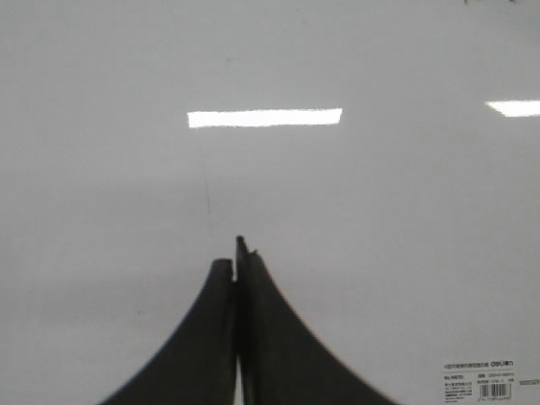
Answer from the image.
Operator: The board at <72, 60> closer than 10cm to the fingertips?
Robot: No.
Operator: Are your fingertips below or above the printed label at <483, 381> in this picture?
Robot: Above.
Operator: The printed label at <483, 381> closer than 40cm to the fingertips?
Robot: Yes.
